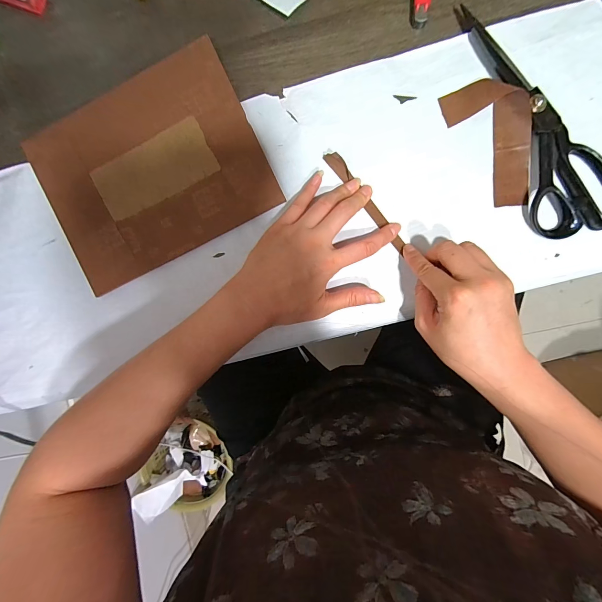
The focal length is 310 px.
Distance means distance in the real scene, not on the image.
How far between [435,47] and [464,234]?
185 millimetres

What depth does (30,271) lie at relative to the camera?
0.35 metres

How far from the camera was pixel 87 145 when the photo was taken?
33.3 cm

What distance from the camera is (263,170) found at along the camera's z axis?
0.32 metres

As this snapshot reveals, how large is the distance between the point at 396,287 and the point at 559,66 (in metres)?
0.26

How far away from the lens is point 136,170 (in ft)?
1.08

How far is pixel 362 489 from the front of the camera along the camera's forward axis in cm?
23.9

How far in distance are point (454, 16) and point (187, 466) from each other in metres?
1.04

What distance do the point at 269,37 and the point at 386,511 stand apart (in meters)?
0.44

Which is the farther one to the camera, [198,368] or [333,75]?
[333,75]

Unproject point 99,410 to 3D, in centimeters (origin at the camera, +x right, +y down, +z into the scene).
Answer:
(-16.3, 8.8, 25.1)

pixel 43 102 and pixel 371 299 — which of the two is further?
pixel 43 102

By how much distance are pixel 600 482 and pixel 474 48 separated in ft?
1.33

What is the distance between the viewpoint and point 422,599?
170 millimetres

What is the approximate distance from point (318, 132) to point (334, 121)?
19mm

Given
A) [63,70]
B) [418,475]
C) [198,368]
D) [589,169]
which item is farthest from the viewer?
[63,70]

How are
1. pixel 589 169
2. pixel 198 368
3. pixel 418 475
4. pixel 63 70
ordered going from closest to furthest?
pixel 418 475, pixel 198 368, pixel 589 169, pixel 63 70

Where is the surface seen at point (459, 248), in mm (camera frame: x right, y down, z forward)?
(136, -45, 266)

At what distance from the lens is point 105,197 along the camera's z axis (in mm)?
334

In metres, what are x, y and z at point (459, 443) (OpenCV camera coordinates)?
(0.144, 0.130, 0.283)

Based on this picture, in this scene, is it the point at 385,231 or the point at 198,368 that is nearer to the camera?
the point at 198,368

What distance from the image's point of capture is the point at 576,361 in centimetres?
95.7

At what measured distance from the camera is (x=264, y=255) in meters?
0.29
